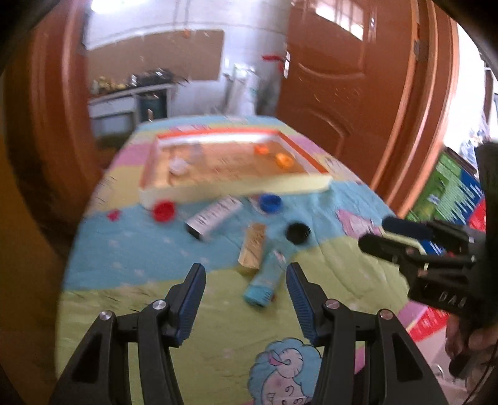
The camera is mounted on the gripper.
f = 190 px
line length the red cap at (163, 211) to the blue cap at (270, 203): 5.6 in.
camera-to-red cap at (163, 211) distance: 8.7 in.
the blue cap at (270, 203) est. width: 1.3 in.
